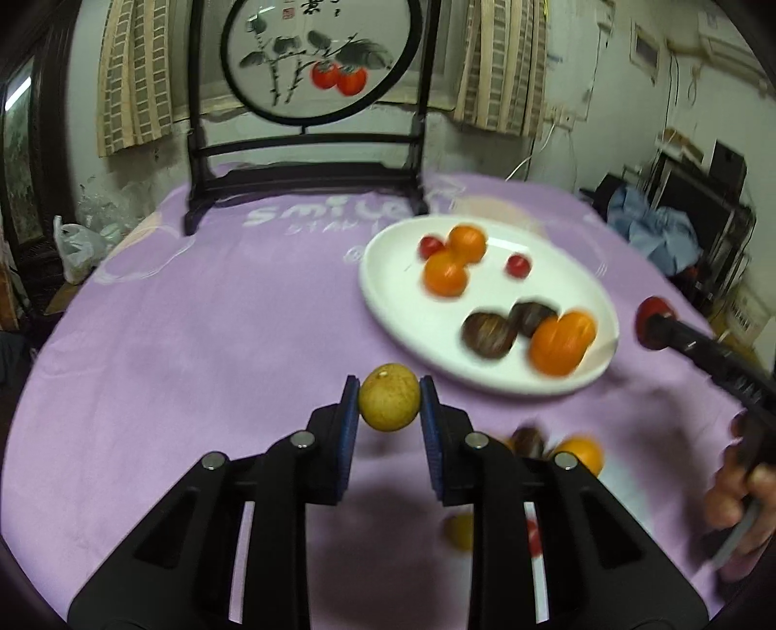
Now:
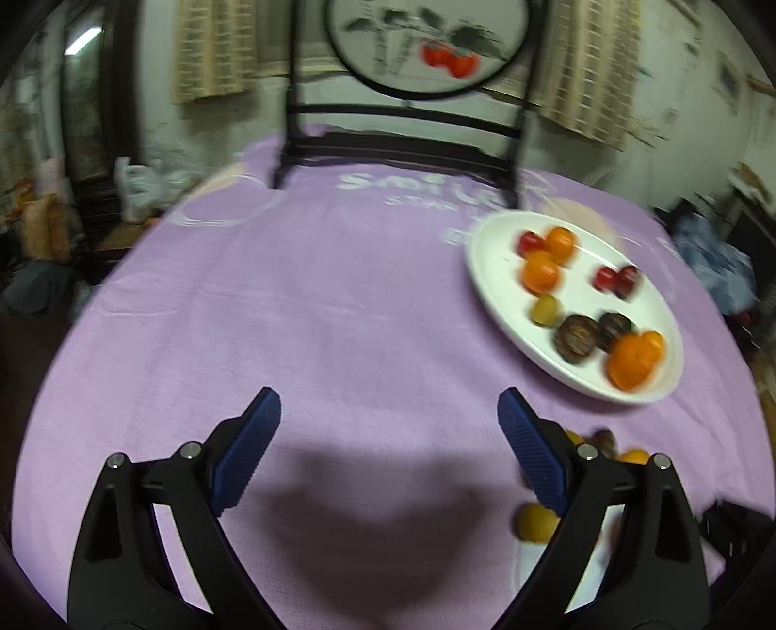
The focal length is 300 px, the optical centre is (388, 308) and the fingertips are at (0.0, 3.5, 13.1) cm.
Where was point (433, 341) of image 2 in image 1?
[333, 362]
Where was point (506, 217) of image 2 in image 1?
[403, 226]
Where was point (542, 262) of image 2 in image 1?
[446, 264]
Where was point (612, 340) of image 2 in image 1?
[533, 328]
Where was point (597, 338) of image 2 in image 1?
[513, 330]
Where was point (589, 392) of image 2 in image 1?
[505, 387]
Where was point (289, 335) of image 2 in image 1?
[199, 376]
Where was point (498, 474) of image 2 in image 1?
[415, 490]
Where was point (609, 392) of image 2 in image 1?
[532, 383]
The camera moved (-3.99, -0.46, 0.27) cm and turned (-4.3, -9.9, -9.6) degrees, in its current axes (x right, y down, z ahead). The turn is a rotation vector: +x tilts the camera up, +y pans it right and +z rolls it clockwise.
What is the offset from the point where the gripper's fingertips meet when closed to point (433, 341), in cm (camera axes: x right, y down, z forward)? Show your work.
Same point in image 1: (333, 362)
Lens distortion: small
Without the rotation = (333, 362) rotated by (4.3, 9.9, 9.6) degrees = (379, 333)
Parallax in x = 379 − 433 = -54 px
Pixels from centre = 379 − 388 = -9 px
Depth = (focal length × move right − pixels from centre × move ahead) / parallax = (300 × (-3.99) − (-9) × 0.27) / (-54) = (-1197 − (-2.43)) / (-54) = -1194.57 / (-54) = 22.1 cm
Right of the camera = (x − centre x) × depth / focal length = (433 − 388) × 22.1 / 300 = 3.3 cm
Down from the camera = (y − centre y) × depth / focal length = (341 − 308) × 22.1 / 300 = 2.4 cm
Offset = (right, down, depth) − fingertips = (3.3, 2.4, 22.1) − (0.0, 3.5, 13.1) = (3.3, -1.1, 9.0) cm
Between the fingers? no
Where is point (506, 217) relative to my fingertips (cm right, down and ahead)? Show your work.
Same point in image 1: (403, 226)
Lens distortion: too large to triangulate
Depth by eye ≈ 30.4 cm
Right of the camera ≈ 13.1 cm
Down from the camera ≈ -10.1 cm
Offset = (right, down, depth) − fingertips = (13.1, -10.1, 30.4) − (0.0, 3.5, 13.1) = (13.1, -13.6, 17.3) cm
Between the fingers? no
